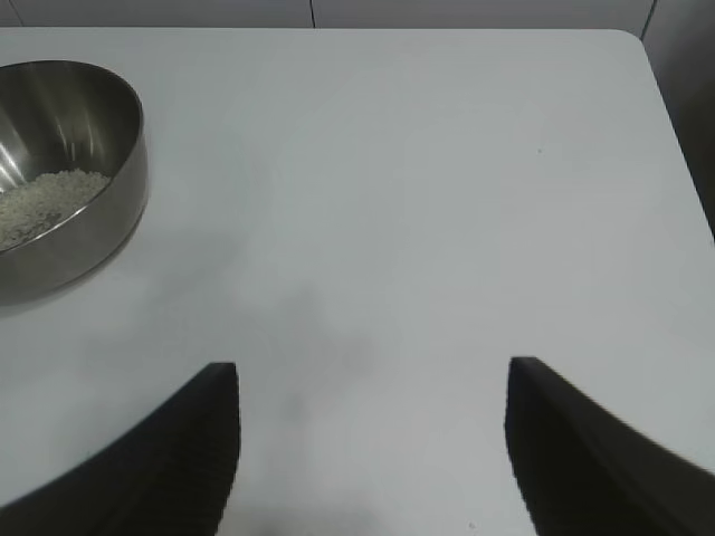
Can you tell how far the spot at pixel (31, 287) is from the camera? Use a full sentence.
The spot at pixel (31, 287) lies at roughly 379 mm from the camera.
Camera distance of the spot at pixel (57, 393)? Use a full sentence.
Measured from the camera, the spot at pixel (57, 393) is 360 mm away.
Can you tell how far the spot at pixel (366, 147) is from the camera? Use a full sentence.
The spot at pixel (366, 147) has a depth from the camera of 520 mm.
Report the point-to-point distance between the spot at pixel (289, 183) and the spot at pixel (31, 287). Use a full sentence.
Taking depth into account, the spot at pixel (289, 183) and the spot at pixel (31, 287) are 207 mm apart.
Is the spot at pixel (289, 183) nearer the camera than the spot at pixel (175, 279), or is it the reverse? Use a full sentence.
Of the spot at pixel (289, 183) and the spot at pixel (175, 279), the lower depth value goes to the spot at pixel (175, 279).
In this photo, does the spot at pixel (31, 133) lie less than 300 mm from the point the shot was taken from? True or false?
false
